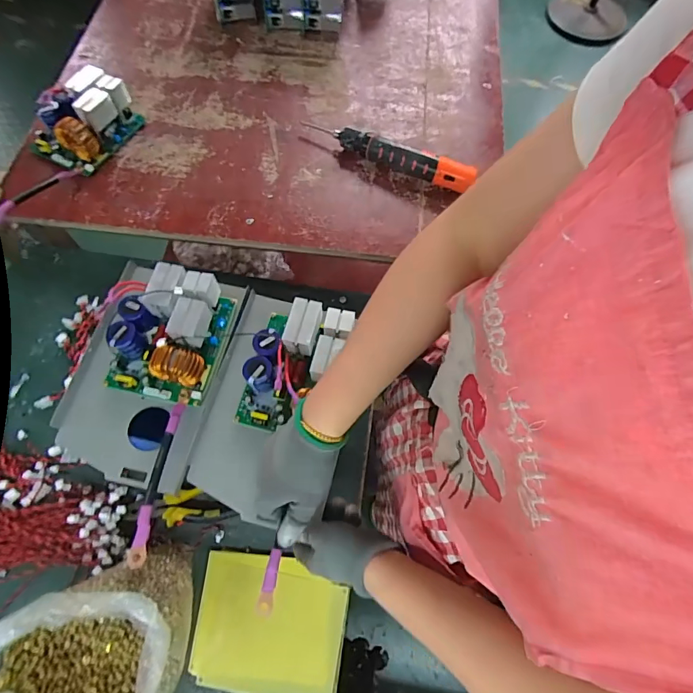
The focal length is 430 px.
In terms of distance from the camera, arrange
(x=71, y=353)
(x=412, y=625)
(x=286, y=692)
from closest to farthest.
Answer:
(x=412, y=625) < (x=286, y=692) < (x=71, y=353)

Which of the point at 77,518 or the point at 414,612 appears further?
the point at 77,518

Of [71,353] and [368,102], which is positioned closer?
[71,353]

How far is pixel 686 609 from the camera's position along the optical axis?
148 mm

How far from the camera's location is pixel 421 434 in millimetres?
400

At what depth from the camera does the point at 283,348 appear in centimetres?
50.0

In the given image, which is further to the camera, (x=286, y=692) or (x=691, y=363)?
(x=286, y=692)

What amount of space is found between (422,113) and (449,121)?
0.165 ft

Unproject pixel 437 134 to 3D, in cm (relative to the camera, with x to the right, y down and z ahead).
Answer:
(15.8, -37.0, 74.3)

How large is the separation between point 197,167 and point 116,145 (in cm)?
13.8

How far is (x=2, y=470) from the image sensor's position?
558mm

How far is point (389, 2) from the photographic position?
2.895 ft

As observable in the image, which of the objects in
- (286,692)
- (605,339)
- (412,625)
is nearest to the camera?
(605,339)

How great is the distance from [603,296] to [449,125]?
68.6cm

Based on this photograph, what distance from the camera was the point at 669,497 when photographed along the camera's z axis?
0.501ft

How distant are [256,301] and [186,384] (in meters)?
0.145

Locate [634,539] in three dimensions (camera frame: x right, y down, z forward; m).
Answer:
(0.110, 0.074, 0.163)

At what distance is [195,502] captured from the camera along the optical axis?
1.801ft

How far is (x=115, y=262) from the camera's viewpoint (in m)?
0.694

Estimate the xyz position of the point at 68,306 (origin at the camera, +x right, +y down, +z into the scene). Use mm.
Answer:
(-426, -61, 653)

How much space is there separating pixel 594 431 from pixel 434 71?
33.22 inches

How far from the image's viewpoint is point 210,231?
0.640 m

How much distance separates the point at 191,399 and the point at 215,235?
0.263 meters
